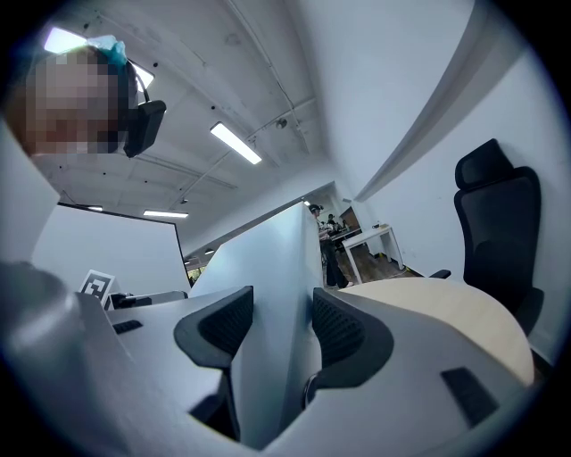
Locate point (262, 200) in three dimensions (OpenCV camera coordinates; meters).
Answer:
(-0.558, -0.707, 3.835)

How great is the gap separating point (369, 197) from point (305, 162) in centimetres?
193.3

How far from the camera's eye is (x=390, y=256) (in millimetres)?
2125

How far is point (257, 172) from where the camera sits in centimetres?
390.8

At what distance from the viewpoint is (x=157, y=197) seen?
3.15 m

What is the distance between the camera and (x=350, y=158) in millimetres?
1852

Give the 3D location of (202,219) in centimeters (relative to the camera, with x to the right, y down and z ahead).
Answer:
(-302.5, -21.9, 474.4)

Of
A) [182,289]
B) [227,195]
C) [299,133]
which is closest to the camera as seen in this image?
[182,289]

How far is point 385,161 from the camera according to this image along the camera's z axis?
1.01 meters

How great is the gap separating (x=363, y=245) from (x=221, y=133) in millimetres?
4784

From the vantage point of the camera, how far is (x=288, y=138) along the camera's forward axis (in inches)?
109.23

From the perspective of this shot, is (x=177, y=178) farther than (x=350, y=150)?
Yes

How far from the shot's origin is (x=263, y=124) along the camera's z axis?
7.202ft

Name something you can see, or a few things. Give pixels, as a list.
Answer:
- folder (277, 294)

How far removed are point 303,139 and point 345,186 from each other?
1449 mm

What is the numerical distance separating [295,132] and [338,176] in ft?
4.74

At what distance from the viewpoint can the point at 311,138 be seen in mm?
2782

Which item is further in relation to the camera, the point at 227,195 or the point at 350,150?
the point at 227,195
